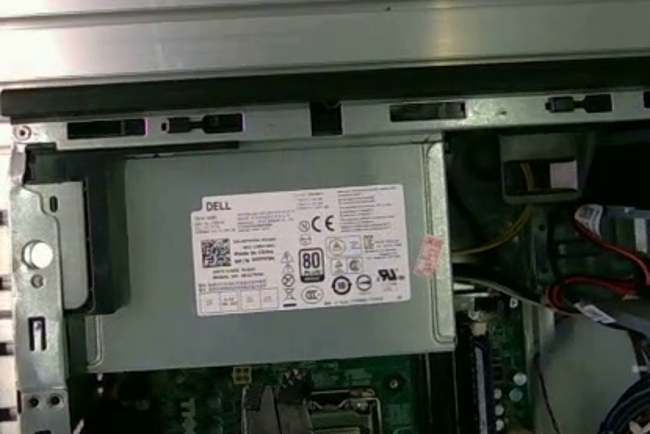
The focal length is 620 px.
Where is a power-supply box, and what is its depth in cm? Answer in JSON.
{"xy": [268, 285], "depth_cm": 22.2}
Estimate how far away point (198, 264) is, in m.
0.22
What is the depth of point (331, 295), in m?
0.22
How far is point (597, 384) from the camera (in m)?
0.37
